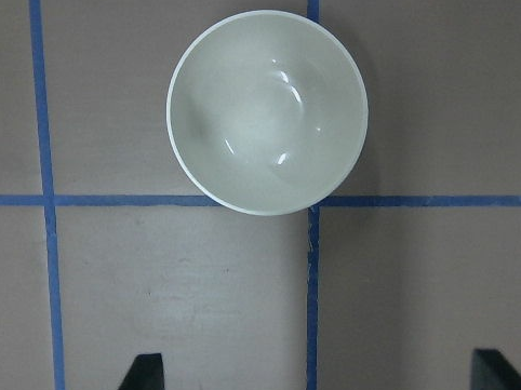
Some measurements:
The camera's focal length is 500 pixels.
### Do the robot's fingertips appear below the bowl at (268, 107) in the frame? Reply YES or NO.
YES.

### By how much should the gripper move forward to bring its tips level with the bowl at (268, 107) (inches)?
Approximately 11.6 in.

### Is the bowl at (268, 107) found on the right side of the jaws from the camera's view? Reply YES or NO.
NO.

